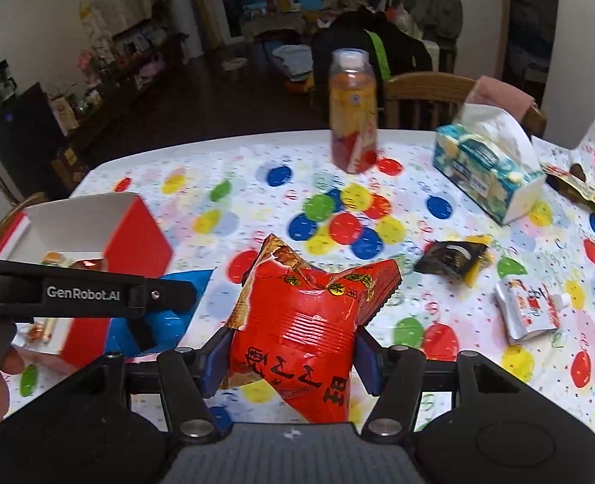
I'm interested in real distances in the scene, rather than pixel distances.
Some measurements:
How far from point (261, 45) is point (434, 63)? 2.46 metres
I want to know how far point (226, 366) is from point (436, 68). 1.98 metres
Point (301, 110) — depth? 2.19 metres
